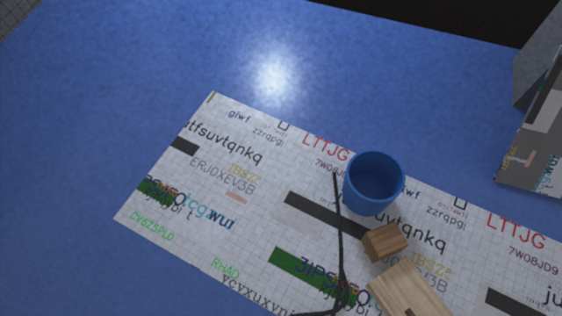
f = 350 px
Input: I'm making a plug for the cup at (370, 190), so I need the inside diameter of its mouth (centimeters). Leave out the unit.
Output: 5.6
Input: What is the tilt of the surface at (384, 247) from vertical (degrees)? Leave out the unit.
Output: 89
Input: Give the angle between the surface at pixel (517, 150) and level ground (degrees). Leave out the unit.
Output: 51
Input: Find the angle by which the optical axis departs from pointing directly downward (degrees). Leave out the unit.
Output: 28
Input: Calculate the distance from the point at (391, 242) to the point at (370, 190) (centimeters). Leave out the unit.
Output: 7.6
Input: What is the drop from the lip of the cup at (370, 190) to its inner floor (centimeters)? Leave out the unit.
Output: 5.2
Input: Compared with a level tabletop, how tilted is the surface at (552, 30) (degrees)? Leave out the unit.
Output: 90
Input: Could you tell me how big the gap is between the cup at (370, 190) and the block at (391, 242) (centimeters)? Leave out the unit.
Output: 1.7
